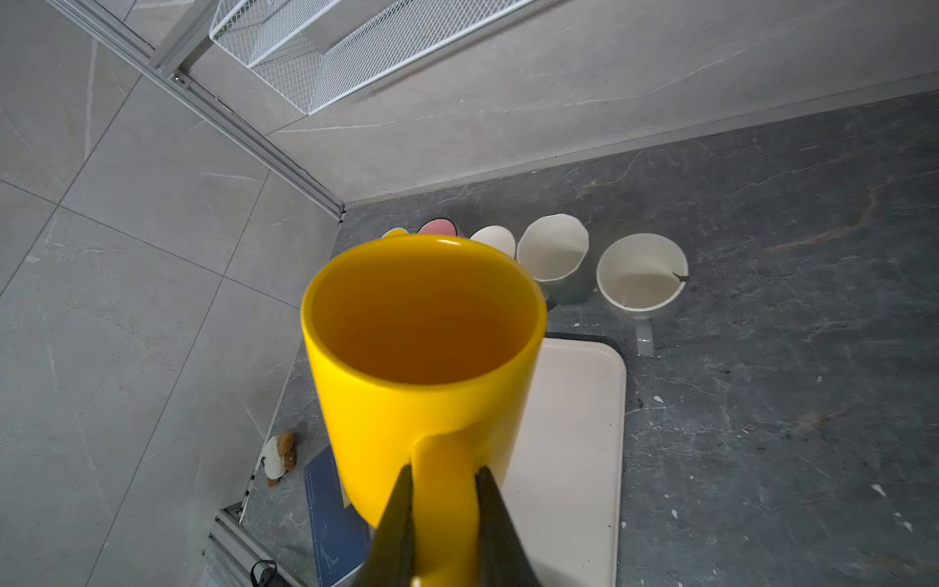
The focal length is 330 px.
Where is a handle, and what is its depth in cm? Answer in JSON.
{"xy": [441, 455], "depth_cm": 7.4}
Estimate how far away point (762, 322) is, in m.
0.354
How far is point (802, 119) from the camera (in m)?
0.406
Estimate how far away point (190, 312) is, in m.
0.664
